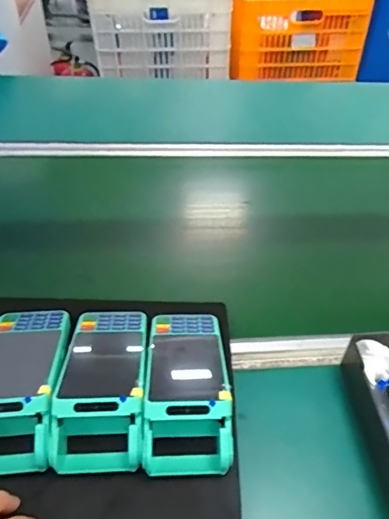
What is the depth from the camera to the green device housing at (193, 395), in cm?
43.0
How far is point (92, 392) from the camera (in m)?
0.395
